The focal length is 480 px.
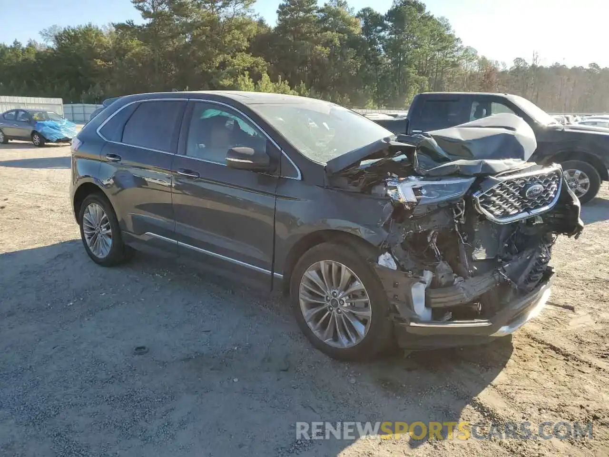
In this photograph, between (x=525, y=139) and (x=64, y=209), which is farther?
(x=64, y=209)

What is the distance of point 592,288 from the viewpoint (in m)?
4.89

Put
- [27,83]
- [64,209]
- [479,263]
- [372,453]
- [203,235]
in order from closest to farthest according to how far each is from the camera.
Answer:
[372,453] → [479,263] → [203,235] → [64,209] → [27,83]

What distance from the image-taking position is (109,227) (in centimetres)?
537

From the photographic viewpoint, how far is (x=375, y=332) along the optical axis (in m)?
3.26

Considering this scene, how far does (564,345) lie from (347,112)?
2.92m

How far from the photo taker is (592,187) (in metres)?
8.71

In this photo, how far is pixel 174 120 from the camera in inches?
183

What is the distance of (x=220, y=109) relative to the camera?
4320mm

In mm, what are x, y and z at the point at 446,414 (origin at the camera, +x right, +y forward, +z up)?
(880, 2979, -1152)

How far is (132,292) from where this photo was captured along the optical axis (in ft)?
15.9

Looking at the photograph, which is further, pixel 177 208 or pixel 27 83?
pixel 27 83

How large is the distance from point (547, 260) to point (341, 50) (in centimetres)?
5802

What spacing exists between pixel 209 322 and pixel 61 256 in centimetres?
279

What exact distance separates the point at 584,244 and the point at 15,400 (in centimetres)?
659

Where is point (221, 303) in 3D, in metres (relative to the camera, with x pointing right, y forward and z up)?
(-0.80, 4.58, -0.71)

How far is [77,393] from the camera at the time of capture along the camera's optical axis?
3199 mm

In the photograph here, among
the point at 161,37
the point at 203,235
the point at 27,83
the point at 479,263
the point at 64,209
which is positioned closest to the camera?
the point at 479,263

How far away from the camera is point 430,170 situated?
317 centimetres

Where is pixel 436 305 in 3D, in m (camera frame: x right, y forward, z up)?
(0.84, 3.08, -0.49)

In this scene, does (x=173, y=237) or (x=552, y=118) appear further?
(x=552, y=118)

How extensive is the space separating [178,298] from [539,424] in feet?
10.7

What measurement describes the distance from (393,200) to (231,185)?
1.52 metres
